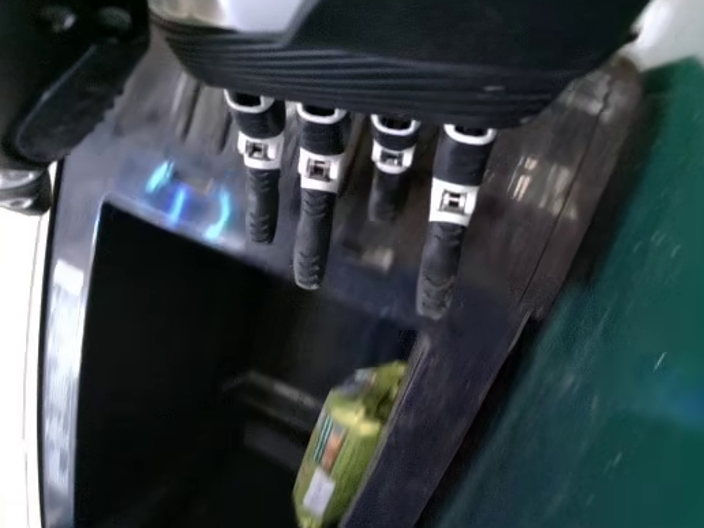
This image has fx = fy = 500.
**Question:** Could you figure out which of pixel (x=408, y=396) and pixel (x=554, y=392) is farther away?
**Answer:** Pixel (x=408, y=396)

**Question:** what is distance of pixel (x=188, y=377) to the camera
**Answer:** About 430 mm

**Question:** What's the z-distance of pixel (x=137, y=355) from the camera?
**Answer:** About 328 mm

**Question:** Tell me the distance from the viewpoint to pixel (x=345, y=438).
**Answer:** About 306 mm

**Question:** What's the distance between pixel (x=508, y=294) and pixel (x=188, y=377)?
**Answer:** About 334 mm

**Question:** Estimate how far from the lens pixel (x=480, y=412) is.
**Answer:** About 242 mm

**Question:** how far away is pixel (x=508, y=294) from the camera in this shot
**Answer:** About 182 mm

